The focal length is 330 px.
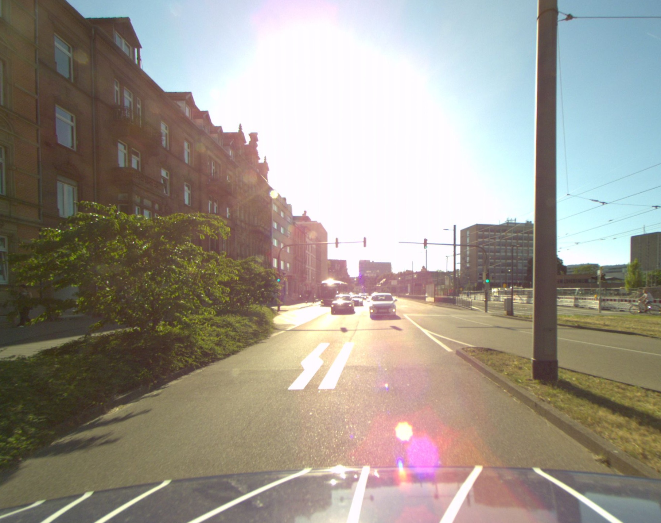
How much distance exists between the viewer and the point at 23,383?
165 inches

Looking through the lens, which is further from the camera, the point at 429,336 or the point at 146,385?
the point at 429,336

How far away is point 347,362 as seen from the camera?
7.78 m

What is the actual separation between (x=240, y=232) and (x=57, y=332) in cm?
2785

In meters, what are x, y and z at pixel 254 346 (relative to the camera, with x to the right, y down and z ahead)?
(-2.34, 2.71, 10.63)

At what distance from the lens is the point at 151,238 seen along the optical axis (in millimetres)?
7057

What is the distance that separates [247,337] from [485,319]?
12428 mm

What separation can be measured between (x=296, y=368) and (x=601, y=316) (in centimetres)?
2155

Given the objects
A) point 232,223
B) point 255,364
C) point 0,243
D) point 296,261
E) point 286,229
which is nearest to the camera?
point 255,364

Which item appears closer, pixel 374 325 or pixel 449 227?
pixel 374 325

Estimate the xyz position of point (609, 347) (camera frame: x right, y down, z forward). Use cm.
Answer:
(775, 235, 818)

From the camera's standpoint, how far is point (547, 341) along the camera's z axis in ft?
14.7

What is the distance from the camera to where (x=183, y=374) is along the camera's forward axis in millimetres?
6835

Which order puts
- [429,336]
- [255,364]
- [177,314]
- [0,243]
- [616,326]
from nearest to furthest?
[177,314] → [255,364] → [429,336] → [616,326] → [0,243]

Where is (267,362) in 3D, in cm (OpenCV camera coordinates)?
(-152, 252, 825)

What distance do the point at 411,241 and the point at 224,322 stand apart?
1884 centimetres

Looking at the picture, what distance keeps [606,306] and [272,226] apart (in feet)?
142

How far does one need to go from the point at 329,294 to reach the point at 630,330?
34.0 meters

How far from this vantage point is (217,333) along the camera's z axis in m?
9.61

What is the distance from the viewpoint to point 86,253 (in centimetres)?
749

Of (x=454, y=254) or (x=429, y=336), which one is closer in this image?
(x=429, y=336)

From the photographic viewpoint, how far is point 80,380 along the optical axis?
17.2 ft

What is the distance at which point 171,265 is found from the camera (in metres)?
7.40
